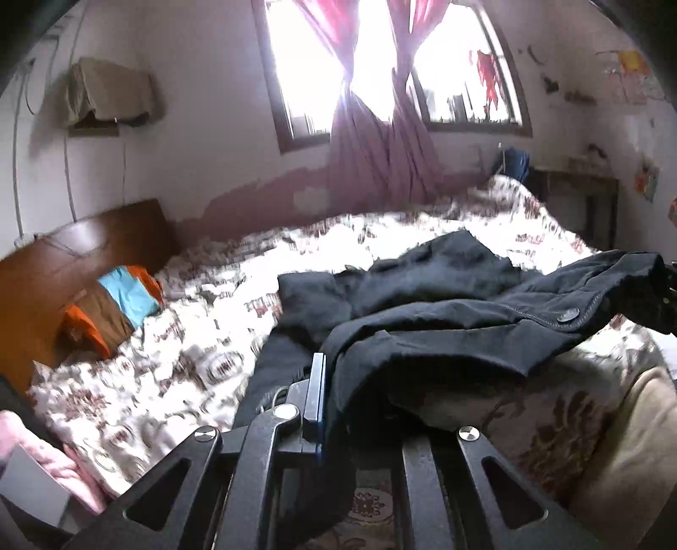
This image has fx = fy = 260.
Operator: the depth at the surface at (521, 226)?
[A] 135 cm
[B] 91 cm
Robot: [B]
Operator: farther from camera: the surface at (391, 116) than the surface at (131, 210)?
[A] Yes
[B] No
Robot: [A]
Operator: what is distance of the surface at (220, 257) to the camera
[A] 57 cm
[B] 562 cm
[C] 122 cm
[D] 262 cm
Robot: [C]
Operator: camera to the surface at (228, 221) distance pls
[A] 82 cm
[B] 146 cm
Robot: [B]
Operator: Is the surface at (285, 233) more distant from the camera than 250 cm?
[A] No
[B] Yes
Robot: [A]
